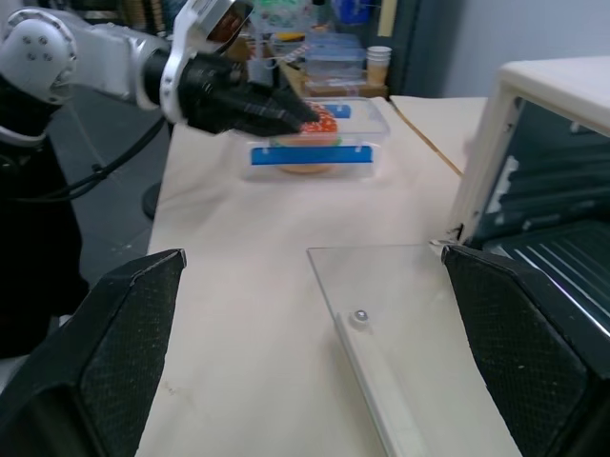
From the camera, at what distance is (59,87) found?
303mm

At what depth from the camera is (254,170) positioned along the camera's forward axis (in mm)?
485

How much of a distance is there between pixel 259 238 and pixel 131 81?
18.0cm

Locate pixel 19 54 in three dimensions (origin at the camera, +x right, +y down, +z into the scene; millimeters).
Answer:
(-211, -130, 283)

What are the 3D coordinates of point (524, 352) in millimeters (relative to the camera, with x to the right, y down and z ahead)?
(42, 23, 69)

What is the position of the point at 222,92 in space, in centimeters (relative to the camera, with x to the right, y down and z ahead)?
(-6.1, -10.8, 30.4)

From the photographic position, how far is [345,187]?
1.512 feet

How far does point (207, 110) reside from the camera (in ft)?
1.015

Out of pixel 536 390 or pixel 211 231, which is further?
pixel 211 231

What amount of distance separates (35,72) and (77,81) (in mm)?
28

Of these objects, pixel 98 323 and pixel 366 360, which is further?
pixel 366 360

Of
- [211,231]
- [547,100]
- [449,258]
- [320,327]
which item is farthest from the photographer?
[211,231]

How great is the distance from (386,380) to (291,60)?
1.290 m

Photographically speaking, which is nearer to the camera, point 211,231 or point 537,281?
point 537,281

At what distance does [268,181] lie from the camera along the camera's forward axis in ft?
1.537

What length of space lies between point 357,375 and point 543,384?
171 mm

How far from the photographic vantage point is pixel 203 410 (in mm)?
241

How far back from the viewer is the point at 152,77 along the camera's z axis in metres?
0.307

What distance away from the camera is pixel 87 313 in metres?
0.065

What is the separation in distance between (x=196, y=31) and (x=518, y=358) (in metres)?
0.321

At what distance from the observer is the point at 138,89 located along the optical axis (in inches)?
12.18

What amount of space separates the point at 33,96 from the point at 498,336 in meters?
0.366

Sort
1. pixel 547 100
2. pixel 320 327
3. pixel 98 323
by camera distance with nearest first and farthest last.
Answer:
pixel 98 323 → pixel 547 100 → pixel 320 327
